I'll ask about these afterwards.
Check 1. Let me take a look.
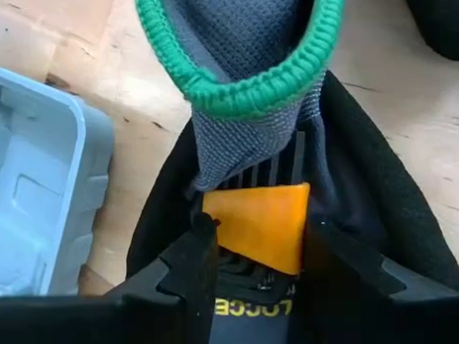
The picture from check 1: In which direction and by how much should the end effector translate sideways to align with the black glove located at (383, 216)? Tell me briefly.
Roughly 31 mm right.
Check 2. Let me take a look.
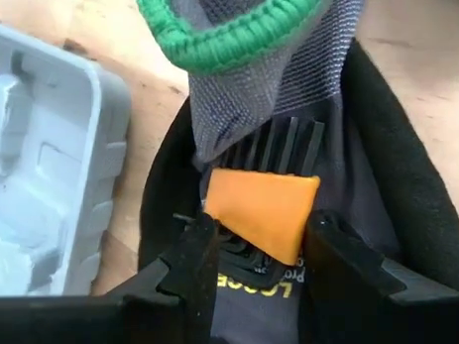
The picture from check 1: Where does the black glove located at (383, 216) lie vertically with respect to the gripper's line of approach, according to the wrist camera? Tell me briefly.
Jog 13 mm up.
